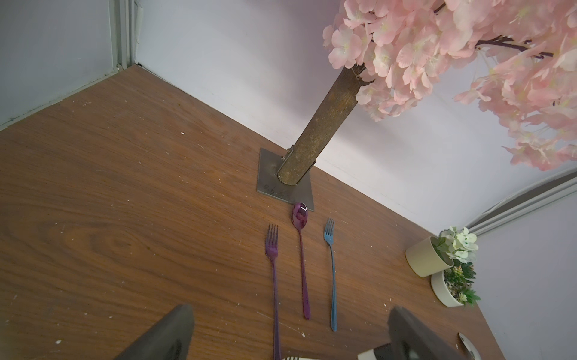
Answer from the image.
Determine the left-right offset of the fork seen at (271, 243) from the fingertips. (in cm) Roughly is fine. -> Roughly 3 cm to the left.
teleop check: sideways distance from claw to the spoon (cm)? Roughly is fine. -> It's 2 cm to the right.
How much more must the gripper move forward for its fingers to be level with the fork seen at (271, 243) (cm)? Roughly is fine. -> 24 cm.
